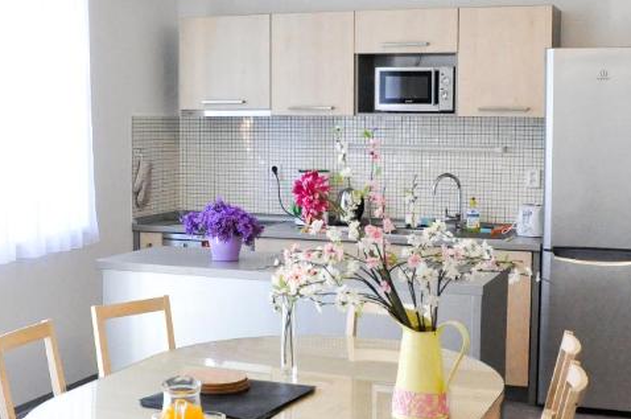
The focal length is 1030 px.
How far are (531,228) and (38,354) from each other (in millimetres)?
2831

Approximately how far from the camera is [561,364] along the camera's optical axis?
3073mm

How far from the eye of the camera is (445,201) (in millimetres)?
6317

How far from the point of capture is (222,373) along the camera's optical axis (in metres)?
3.04

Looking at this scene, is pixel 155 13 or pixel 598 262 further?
pixel 155 13

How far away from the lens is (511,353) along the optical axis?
5.68m

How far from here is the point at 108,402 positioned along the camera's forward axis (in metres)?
2.84

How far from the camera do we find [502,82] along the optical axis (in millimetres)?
5767

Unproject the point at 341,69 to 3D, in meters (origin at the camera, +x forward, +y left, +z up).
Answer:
(6.09, -0.15, 0.82)

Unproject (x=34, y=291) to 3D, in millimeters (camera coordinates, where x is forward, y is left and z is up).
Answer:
(5518, 1513, -441)

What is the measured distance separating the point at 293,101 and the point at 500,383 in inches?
135

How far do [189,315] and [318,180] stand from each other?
119 centimetres

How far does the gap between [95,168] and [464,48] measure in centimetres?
222

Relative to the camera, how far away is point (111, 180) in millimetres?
6135

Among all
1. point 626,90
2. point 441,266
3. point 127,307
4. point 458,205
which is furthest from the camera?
point 458,205

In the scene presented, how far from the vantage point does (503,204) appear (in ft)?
20.3

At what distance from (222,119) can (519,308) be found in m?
2.32

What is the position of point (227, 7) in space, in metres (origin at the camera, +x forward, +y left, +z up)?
(6.69, 0.57, 1.31)

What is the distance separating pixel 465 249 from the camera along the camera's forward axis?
2.57 metres

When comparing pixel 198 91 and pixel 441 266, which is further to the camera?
pixel 198 91

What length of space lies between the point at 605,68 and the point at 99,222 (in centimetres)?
294

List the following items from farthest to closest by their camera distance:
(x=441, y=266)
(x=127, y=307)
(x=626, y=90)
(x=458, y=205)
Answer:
(x=458, y=205) → (x=626, y=90) → (x=127, y=307) → (x=441, y=266)

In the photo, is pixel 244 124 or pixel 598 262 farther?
pixel 244 124
